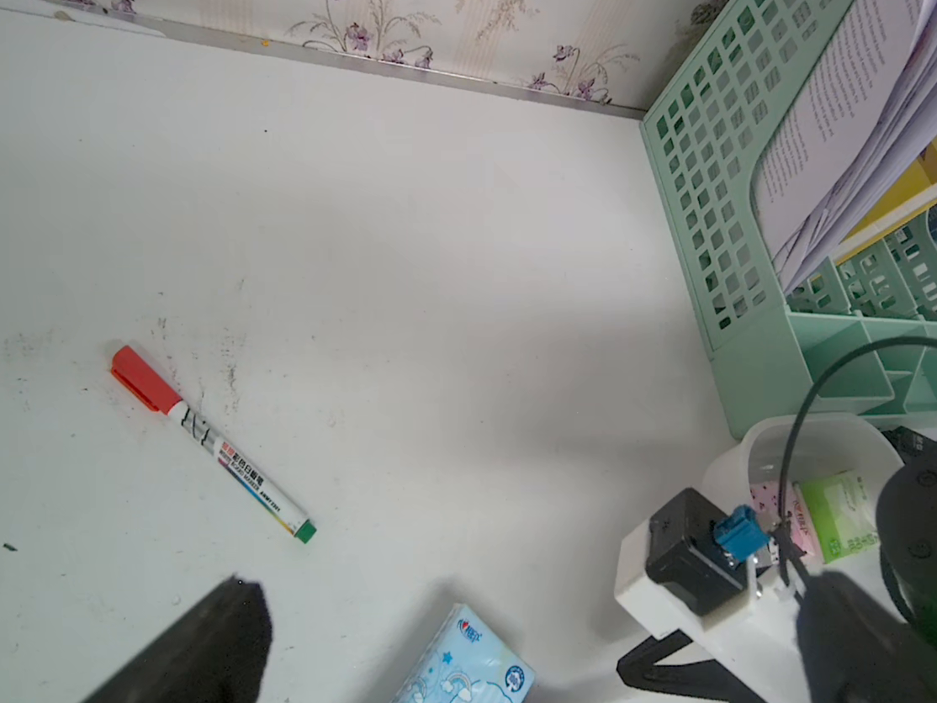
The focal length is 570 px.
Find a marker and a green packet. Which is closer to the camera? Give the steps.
Marker: pixel (129, 367), depth ≈ 30.9 cm
Green packet: pixel (842, 542), depth ≈ 40.5 cm
Comparison: 30.9 < 40.5
Closer to the camera: marker
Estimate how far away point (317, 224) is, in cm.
40.5
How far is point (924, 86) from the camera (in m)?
0.30
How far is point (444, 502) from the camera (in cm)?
35.1
